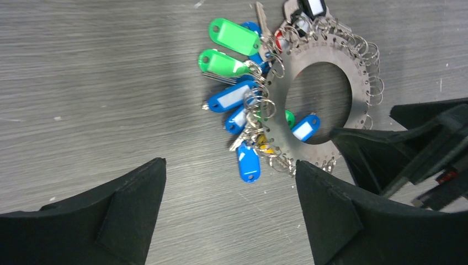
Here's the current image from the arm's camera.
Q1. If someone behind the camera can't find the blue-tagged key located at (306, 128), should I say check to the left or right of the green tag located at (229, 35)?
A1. right

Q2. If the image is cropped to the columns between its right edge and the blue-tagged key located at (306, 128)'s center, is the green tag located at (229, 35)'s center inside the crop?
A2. no

